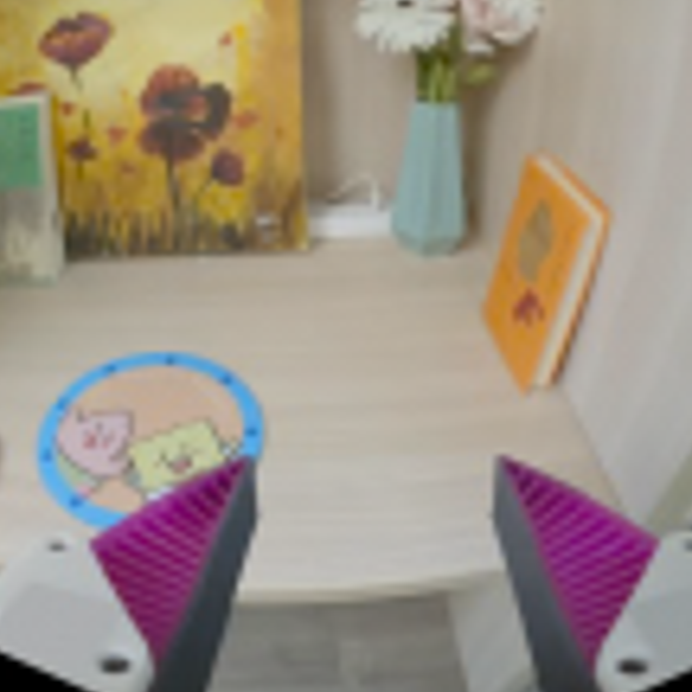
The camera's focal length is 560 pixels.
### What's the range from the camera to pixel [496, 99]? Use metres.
I'd say 0.622 metres.

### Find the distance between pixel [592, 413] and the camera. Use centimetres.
46.7 centimetres from the camera.

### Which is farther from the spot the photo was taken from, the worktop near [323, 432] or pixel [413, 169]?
It's pixel [413, 169].

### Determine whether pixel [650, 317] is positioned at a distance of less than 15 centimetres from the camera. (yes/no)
no

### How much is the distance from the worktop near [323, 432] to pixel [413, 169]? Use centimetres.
~33.6 centimetres

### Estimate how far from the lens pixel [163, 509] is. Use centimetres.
Around 12.5 centimetres.

